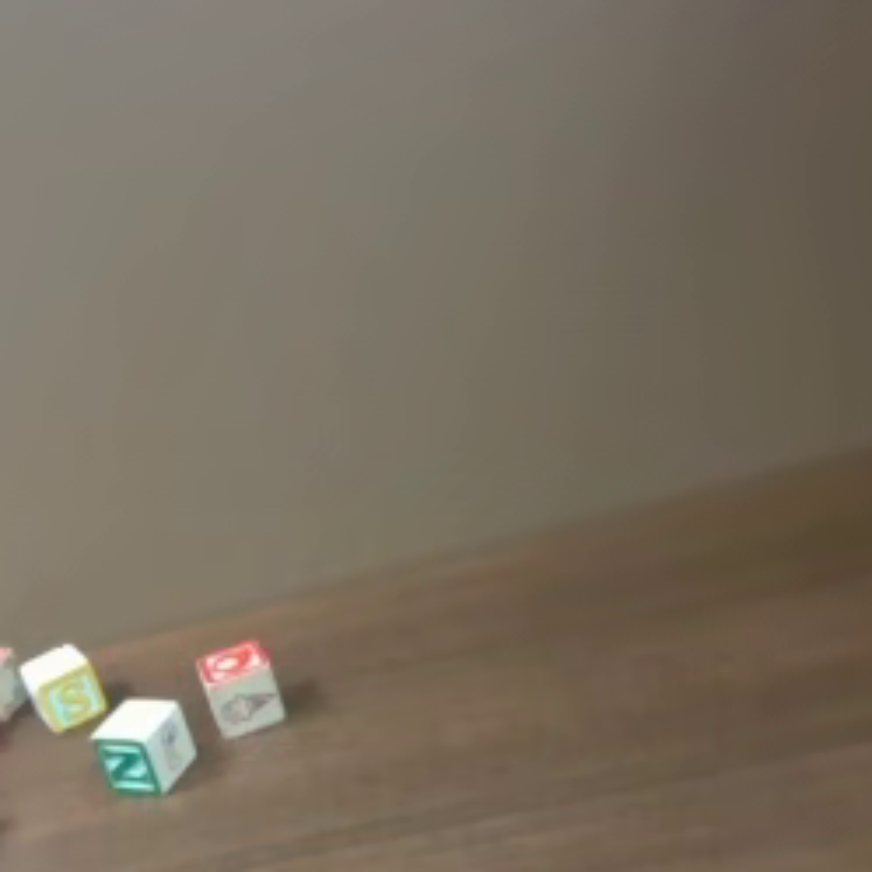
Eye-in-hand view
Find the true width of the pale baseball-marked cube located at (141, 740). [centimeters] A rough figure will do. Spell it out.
four centimetres
